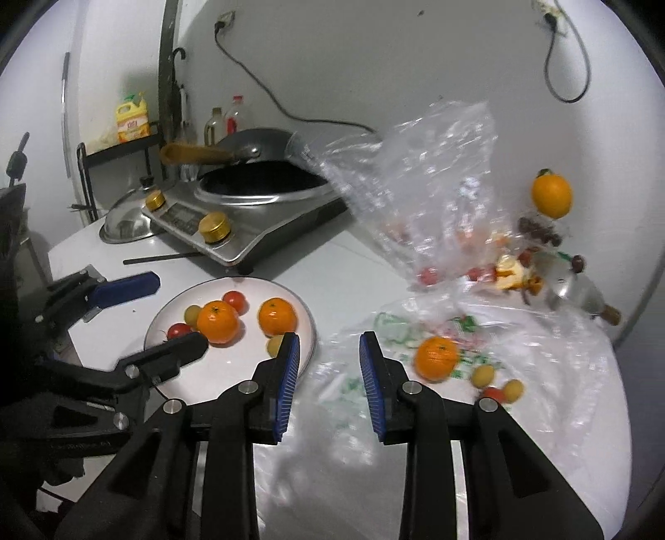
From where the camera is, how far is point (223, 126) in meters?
0.673

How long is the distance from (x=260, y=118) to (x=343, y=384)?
2.569ft

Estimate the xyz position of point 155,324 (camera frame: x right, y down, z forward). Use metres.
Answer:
(-0.186, 0.057, 0.226)

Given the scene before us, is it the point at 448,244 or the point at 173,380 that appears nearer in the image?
the point at 173,380

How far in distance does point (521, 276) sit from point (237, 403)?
475 millimetres

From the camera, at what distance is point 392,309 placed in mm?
286

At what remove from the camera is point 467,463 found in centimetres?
5.3

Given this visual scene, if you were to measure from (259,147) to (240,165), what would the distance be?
0.053 meters

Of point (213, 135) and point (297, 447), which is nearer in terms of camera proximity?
point (297, 447)

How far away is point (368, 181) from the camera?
423 mm

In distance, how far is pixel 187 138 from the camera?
2.729 feet

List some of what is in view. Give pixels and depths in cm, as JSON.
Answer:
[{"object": "white plate", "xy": [174, 315], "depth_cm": 25.0}, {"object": "printed plastic bag", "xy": [540, 353], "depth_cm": 20.4}]

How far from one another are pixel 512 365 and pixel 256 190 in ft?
1.402

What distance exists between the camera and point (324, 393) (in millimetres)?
213

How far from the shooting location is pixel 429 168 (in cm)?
29.9

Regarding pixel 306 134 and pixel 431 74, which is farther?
pixel 306 134

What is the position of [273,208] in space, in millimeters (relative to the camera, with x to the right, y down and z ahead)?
(-80, -91, 357)

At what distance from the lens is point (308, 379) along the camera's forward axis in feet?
0.714
